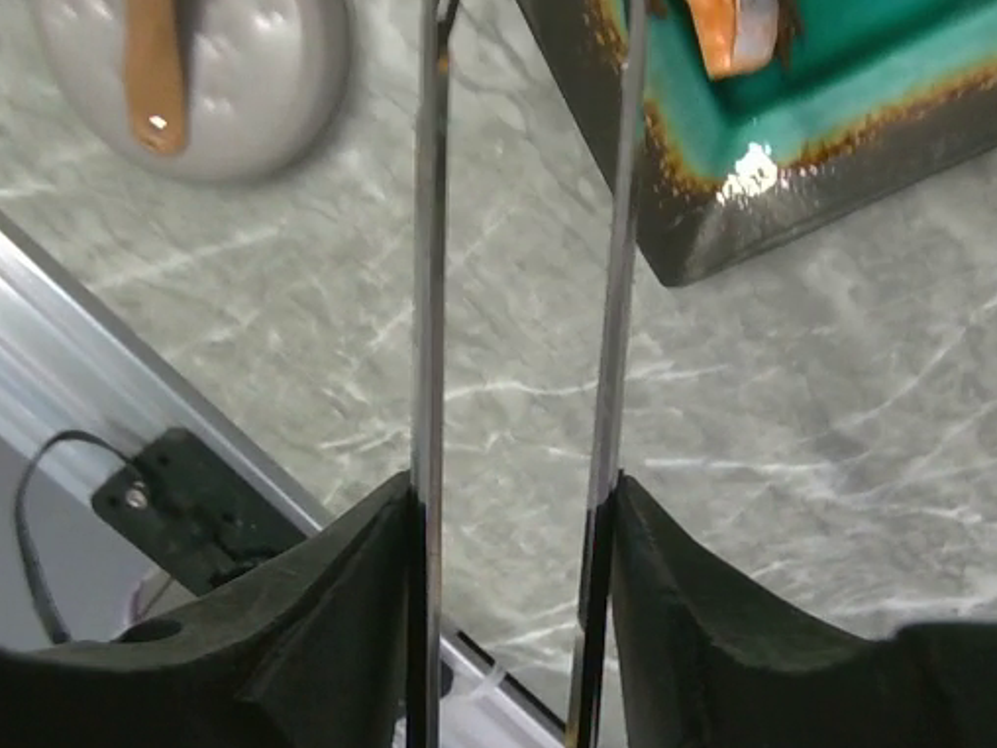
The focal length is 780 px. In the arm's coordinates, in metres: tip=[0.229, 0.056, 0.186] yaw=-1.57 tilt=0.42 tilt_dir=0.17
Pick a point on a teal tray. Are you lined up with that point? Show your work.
Teal tray: pixel (929, 57)
Spot straight below the gripper: (566, 243)
Offset right in the image: about 0.119 m
Offset up in the image: about 0.069 m
Image right, in the arm's axes = (cos(yaw), sin(yaw)) = (cos(-1.57), sin(-1.57)) = (0.001, -1.000)
Image up, in the arm's axes = (-sin(yaw), cos(yaw)) = (1.000, 0.001)
Move = offset right * image right + offset up * image up = 0.119 * (0.001, -1.000) + 0.069 * (1.000, 0.001) = (0.069, -0.119) m
Target = tip + move = (0.229, 0.056) + (0.069, -0.119) = (0.298, -0.063) m
Distance to move = sqrt(0.069^2 + (-0.119)^2) = 0.138 m
Lined up (within 0.02 m)? 0.138 >= 0.02, so no
